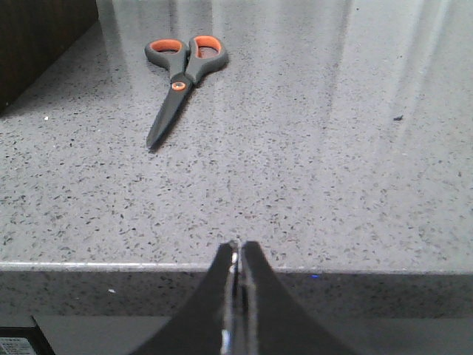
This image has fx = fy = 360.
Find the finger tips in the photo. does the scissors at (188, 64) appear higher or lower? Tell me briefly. In the photo, the scissors at (188, 64) appears higher than the finger tips.
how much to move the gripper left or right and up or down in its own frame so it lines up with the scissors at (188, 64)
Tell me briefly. It's 4.3 centimeters to the left and 4.5 centimeters up.
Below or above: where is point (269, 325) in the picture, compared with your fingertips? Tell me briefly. Point (269, 325) appears below the fingertips in the picture.
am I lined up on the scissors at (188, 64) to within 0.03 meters no
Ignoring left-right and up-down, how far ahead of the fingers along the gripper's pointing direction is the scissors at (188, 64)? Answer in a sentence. Projected onto the approach axis, the distance from the fingertips to the scissors at (188, 64) comes to 24.0 centimeters.
